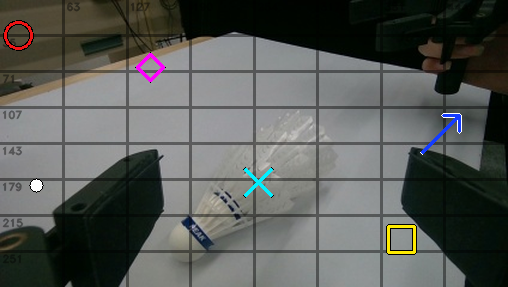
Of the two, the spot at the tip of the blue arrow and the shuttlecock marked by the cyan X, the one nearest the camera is the shuttlecock marked by the cyan X.
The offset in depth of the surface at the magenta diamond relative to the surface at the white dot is 21.6 centimetres.
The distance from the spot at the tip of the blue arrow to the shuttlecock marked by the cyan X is 28.7 centimetres.
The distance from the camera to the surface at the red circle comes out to 108.7 centimetres.
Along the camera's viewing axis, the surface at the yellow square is 18.3 centimetres out.
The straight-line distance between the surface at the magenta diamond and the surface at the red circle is 108.5 centimetres.
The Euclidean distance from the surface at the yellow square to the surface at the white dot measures 30.3 centimetres.
